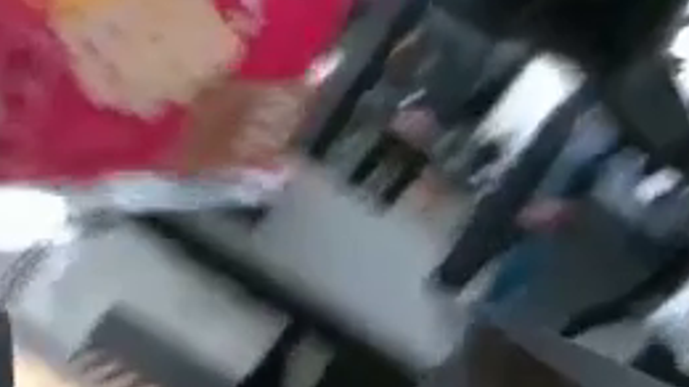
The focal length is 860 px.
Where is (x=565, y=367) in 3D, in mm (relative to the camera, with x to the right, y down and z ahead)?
(22, 18, 93)

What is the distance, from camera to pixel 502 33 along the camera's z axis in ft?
1.232

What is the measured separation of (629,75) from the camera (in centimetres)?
38.3

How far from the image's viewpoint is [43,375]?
713 mm

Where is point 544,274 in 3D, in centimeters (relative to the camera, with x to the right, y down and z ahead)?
(12.7, 5.4, 59.9)

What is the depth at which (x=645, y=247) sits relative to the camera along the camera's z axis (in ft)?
1.893

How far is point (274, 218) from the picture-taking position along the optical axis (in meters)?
1.025

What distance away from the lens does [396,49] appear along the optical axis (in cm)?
85.1

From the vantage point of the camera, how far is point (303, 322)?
36.58 inches

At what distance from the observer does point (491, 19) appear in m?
0.372

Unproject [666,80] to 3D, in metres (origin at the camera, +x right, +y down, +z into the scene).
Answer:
(0.150, -0.054, 0.452)

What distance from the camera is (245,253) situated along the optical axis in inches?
35.68
